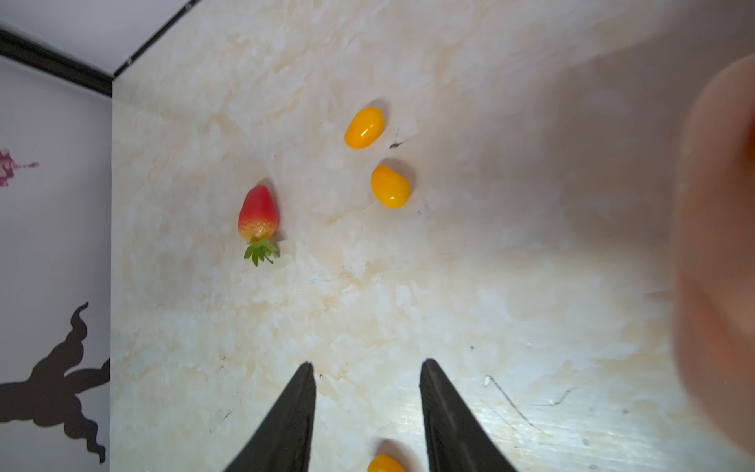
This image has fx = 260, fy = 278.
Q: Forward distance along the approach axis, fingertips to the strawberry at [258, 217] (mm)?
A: The strawberry at [258, 217] is 176 millimetres ahead.
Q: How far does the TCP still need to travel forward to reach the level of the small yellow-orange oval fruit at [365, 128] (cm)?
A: 17.2 centimetres from the fingertips.
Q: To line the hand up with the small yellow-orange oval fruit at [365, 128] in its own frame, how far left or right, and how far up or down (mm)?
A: Move 4 millimetres left and 58 millimetres up.
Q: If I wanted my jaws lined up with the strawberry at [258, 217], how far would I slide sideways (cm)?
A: About 11.1 centimetres left.
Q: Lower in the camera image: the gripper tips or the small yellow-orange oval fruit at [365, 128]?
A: In the camera image, the gripper tips appear lower than the small yellow-orange oval fruit at [365, 128].
